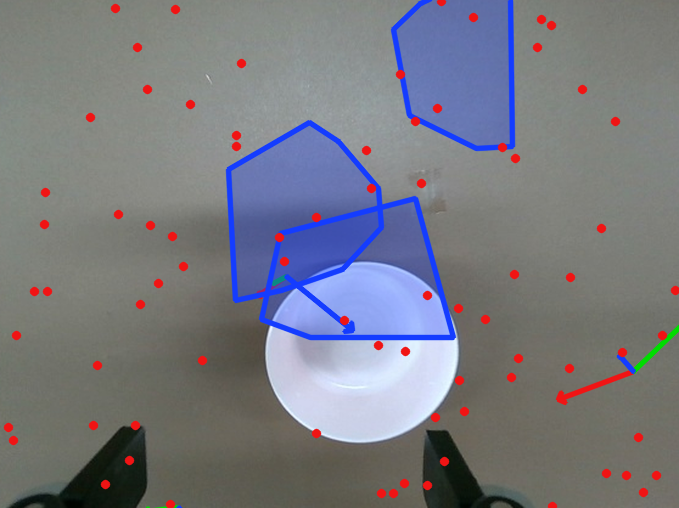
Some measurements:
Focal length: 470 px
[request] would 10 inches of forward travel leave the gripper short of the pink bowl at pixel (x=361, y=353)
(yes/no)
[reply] no
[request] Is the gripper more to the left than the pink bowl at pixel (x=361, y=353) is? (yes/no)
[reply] yes
